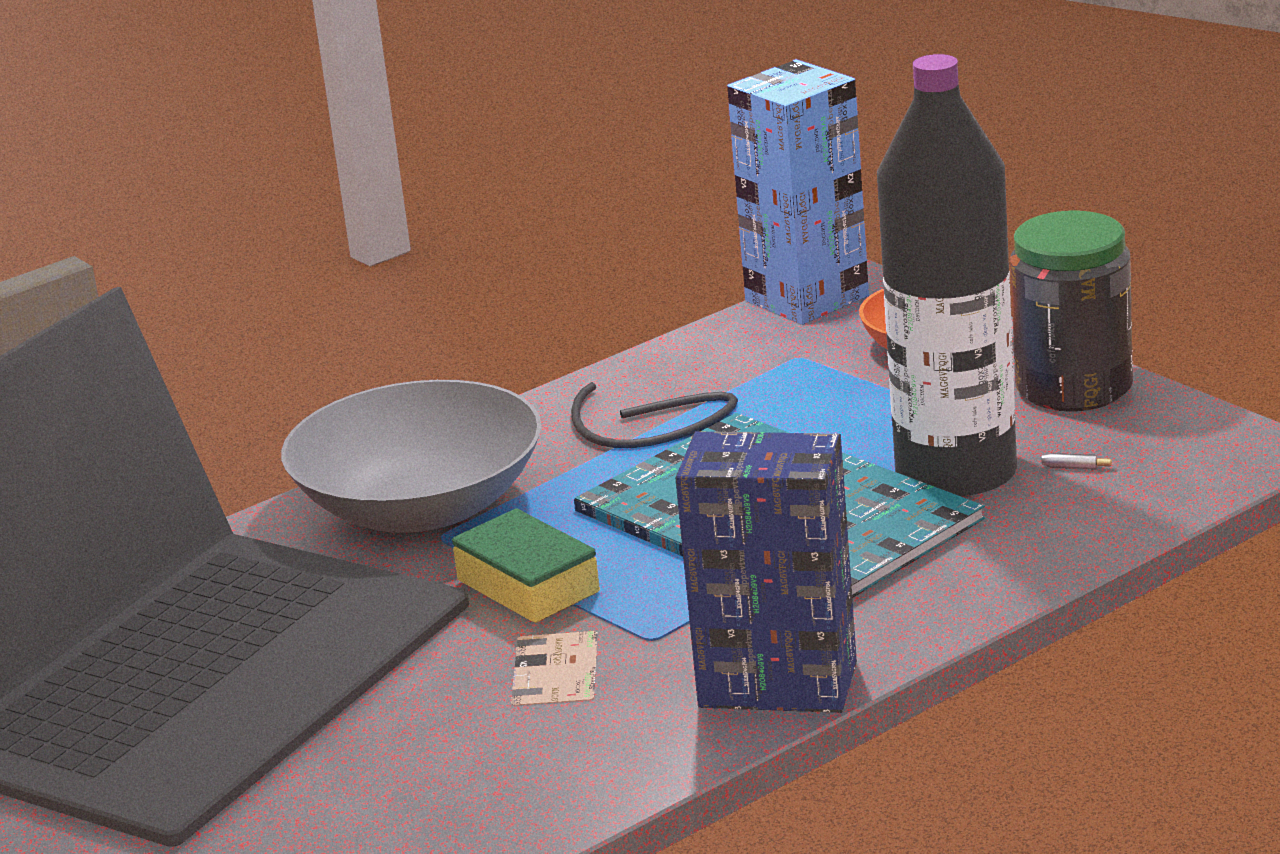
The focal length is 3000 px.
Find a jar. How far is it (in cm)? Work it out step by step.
Position in the image: (1071, 310)
Opposite edges: (1069, 211), (1073, 410)
Size in pixels = √((1073 − 1069)² + (410 − 211)²) = 199 px
Actual size ≈ 14.8 cm
Distance from the camera = focal length × actual size ÷ size in pixels = 3000 × 14.8 ÷ 199 = 223.1 cm
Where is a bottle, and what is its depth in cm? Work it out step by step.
Position in the image: (947, 291)
Opposite edges: (934, 55), (957, 494)
Size in pixels = √((957 − 934)² + (494 − 55)²) = 440 px
Actual size ≈ 31.6 cm
Distance from the camera = focal length × actual size ÷ size in pixels = 3000 × 31.6 ÷ 440 = 215.5 cm
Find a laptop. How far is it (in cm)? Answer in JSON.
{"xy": [159, 601], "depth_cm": 208.3}
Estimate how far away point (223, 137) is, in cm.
509.7
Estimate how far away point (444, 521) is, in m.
2.130
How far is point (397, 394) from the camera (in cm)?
225.8
